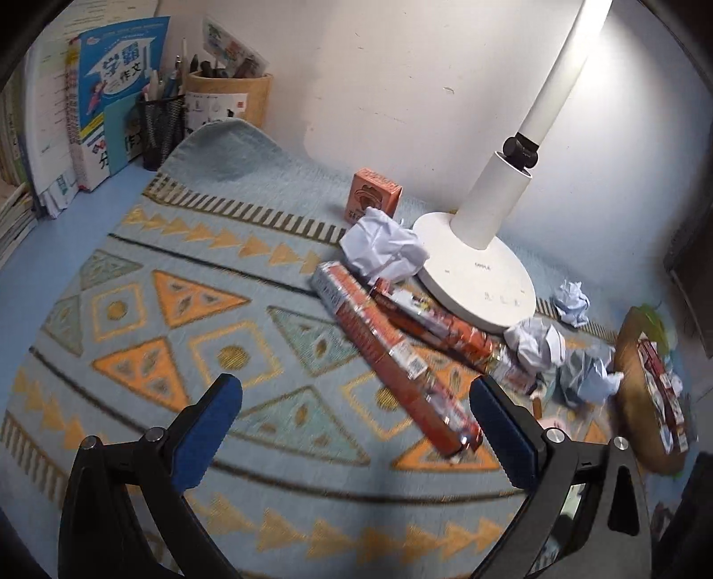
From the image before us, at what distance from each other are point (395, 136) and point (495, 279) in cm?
19.6

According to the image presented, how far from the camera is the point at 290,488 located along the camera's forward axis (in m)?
0.116

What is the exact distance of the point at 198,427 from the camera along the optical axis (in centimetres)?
6.8

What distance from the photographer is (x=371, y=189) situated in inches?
8.83

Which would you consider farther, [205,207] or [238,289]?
[205,207]

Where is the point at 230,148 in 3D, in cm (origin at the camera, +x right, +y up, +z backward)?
(-12.6, 15.3, -23.0)

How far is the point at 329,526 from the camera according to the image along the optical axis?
10.7 cm

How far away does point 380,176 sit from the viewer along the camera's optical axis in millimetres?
228

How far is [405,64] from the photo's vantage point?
0.211 meters

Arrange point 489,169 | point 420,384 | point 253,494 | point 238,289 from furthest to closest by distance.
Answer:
point 489,169 > point 238,289 > point 420,384 > point 253,494

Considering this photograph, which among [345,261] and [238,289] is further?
[345,261]

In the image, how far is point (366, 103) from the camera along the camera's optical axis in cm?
25.4

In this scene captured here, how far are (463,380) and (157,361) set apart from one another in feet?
0.696

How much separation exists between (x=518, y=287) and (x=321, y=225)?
0.215m

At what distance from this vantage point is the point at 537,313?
0.265 meters

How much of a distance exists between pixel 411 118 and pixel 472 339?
246 mm

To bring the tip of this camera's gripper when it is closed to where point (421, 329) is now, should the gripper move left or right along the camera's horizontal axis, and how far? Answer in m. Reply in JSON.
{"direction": "right", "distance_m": 0.049}

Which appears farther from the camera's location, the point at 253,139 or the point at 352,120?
the point at 352,120

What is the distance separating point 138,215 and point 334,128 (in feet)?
0.779

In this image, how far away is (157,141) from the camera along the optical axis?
0.763ft

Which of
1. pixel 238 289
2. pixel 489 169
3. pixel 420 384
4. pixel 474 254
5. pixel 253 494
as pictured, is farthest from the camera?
pixel 474 254

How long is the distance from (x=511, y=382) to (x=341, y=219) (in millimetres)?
218

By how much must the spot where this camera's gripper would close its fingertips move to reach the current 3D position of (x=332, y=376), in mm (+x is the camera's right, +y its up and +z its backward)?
(-13, -14, -34)

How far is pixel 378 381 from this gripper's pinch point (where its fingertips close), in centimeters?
4.7

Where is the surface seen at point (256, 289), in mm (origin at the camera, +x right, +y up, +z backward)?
(-70, 6, -189)

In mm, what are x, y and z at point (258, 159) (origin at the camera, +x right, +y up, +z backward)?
(-105, 153, -264)

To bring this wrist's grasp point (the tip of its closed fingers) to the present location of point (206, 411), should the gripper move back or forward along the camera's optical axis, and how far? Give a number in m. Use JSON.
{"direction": "back", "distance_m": 0.056}
